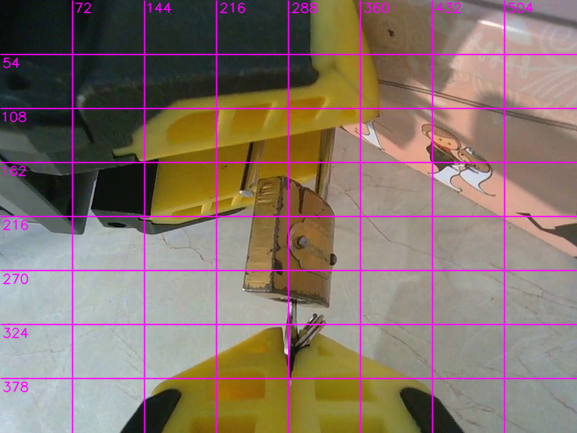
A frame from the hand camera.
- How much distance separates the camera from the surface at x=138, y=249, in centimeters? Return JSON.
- {"value_cm": 19.1}
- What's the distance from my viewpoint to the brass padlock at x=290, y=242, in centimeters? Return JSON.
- {"value_cm": 7.9}
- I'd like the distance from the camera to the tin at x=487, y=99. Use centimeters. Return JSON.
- {"value_cm": 8.2}
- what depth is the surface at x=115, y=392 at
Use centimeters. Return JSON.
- {"value_cm": 16.3}
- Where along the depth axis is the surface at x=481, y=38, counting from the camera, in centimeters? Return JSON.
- {"value_cm": 6.9}
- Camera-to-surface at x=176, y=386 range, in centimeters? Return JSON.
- {"value_cm": 6.5}
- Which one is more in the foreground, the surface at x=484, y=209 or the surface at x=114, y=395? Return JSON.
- {"value": "surface at x=484, y=209"}
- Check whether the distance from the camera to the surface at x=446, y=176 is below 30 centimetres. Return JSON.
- {"value": true}
